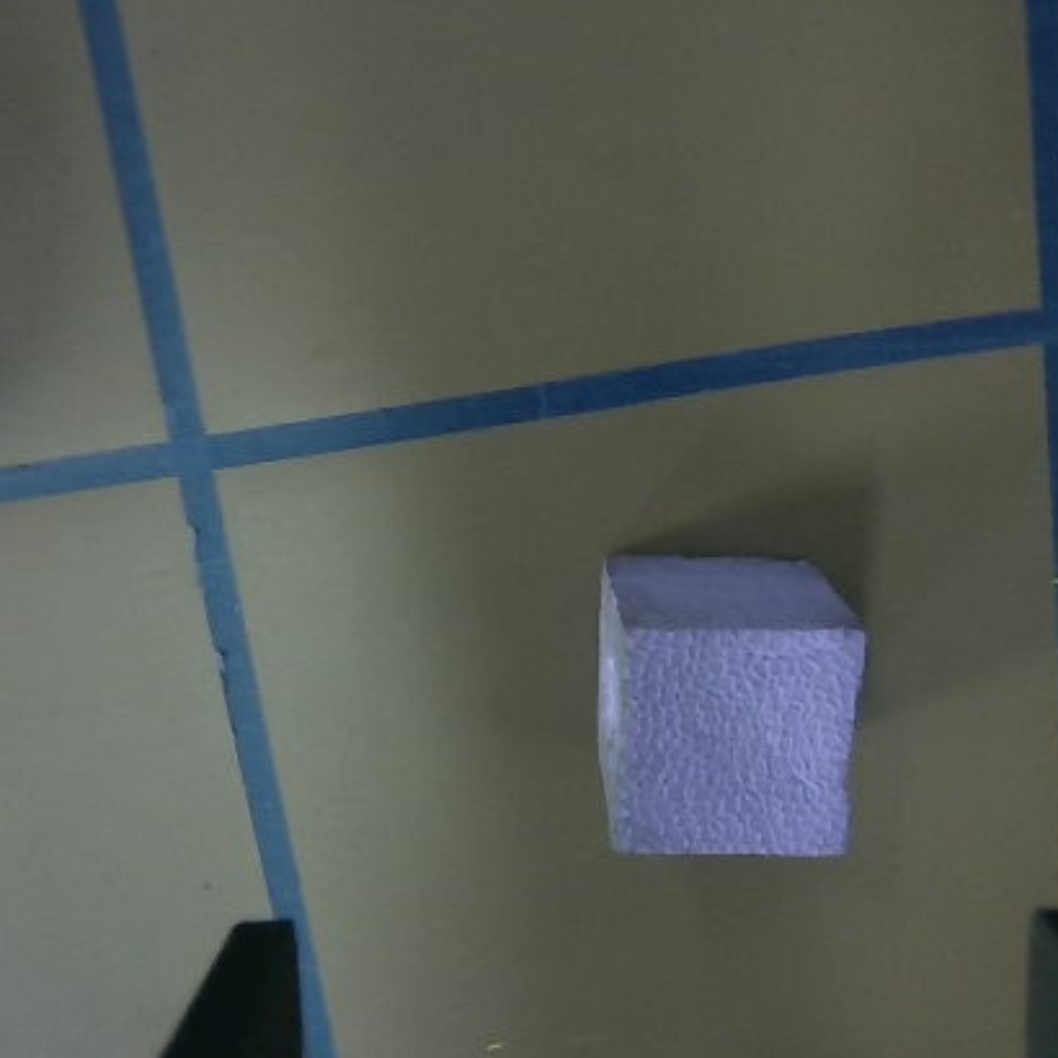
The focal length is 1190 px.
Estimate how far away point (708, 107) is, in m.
0.31
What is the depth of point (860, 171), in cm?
31.6
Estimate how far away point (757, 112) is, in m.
0.31
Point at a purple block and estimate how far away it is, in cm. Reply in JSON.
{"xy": [728, 654], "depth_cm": 27.7}
